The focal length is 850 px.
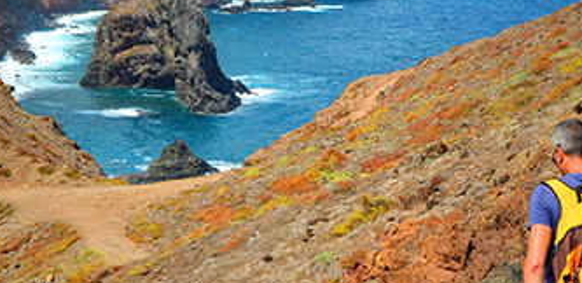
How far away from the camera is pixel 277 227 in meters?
23.6

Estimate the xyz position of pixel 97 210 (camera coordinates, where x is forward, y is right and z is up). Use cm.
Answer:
(3757, -873, -310)

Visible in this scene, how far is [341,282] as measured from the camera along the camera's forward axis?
1558cm

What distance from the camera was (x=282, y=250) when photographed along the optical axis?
20.7 meters

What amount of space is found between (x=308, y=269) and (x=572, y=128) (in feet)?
37.0

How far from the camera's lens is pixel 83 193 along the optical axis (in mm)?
41102

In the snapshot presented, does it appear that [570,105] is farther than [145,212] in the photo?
No

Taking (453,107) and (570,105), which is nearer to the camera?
(570,105)

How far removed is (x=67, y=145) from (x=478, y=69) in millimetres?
31041

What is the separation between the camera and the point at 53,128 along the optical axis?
57.5 m

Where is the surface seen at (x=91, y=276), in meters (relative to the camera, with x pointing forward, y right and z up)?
(26.23, -6.28, -4.27)

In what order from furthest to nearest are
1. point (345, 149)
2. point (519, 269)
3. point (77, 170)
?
point (77, 170)
point (345, 149)
point (519, 269)

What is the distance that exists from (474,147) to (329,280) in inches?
276

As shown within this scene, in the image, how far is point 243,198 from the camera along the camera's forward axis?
3082 cm

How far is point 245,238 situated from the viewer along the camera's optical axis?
2418 cm

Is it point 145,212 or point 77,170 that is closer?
point 145,212

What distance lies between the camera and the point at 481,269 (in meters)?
12.6

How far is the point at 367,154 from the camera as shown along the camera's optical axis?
28.1m

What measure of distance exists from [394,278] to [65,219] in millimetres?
25978

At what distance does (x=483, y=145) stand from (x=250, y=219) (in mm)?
8918

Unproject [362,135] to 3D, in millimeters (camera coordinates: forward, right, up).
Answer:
(31599, 2576, 212)

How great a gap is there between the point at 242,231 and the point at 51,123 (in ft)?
119

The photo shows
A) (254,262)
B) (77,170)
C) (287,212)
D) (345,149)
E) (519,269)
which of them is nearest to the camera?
(519,269)
